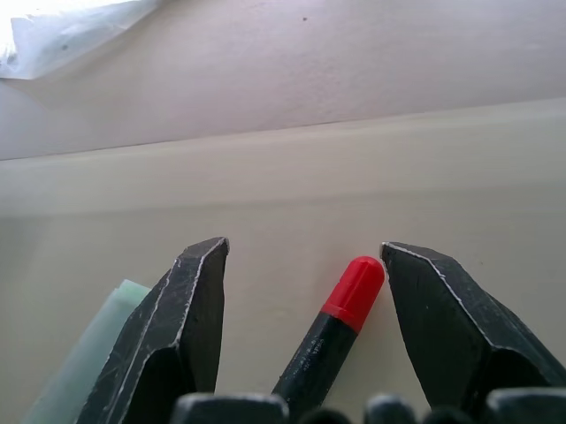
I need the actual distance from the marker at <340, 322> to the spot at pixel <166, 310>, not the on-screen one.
7.3 centimetres.
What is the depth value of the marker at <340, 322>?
12.0 centimetres.
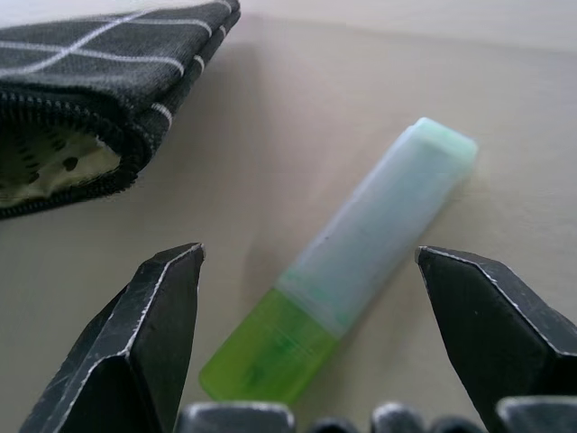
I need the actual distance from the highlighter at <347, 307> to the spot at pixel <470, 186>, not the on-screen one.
6.2 centimetres.
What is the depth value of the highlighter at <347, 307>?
10.4 centimetres.
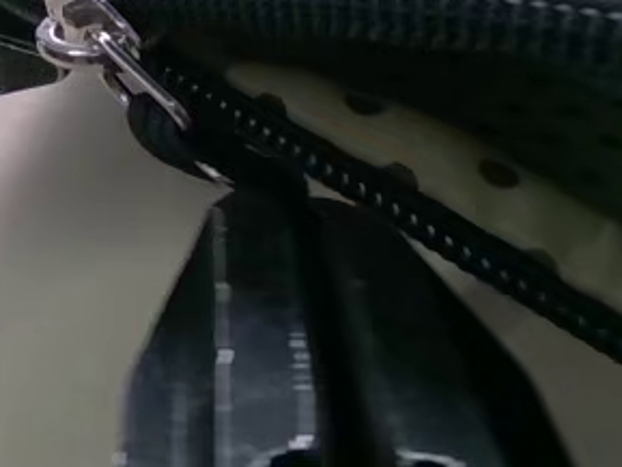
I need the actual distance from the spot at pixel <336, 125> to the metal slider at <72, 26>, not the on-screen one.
2.9 centimetres.
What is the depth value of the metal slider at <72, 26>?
8.5 centimetres.
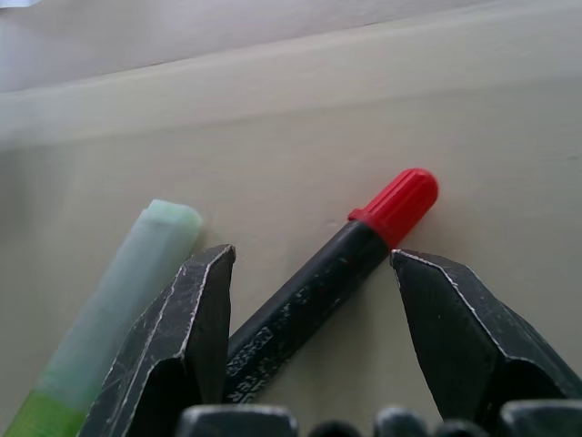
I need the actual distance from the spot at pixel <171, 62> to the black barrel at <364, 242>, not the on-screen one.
13.5 centimetres.
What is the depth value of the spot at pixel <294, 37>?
16.3 centimetres.
